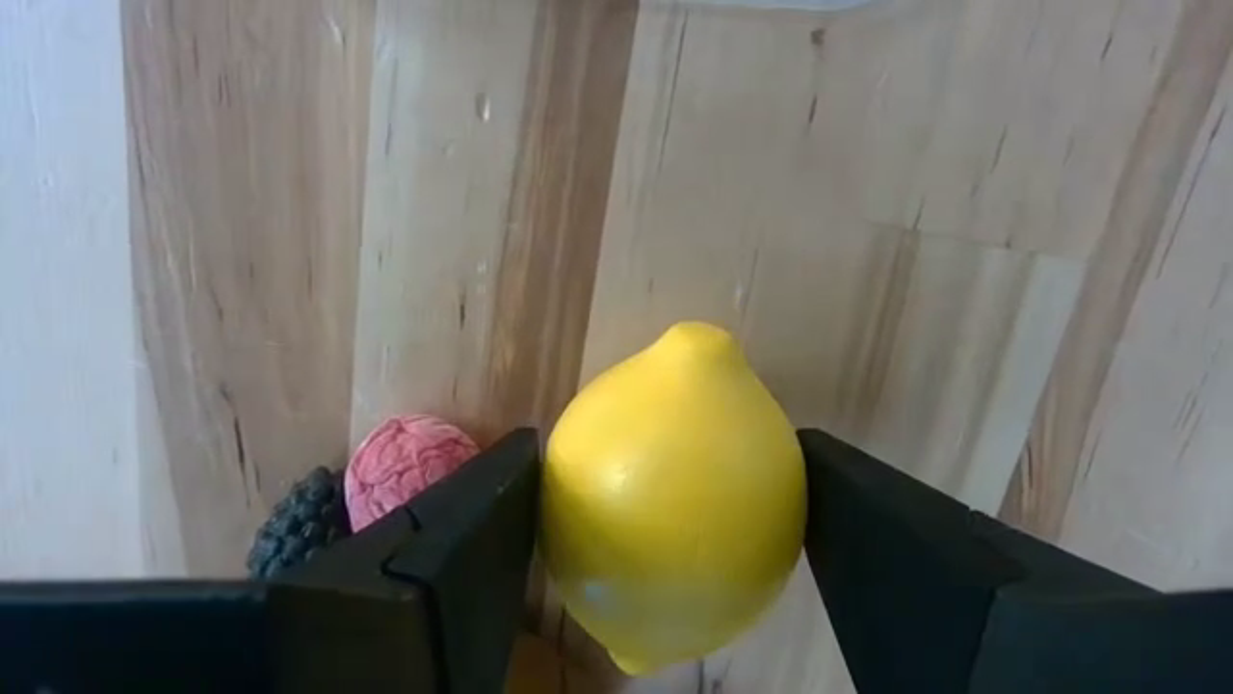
grip width for the yellow toy lemon (centimeters): 4.3
farther target (the dark blackberry, the yellow toy lemon): dark blackberry
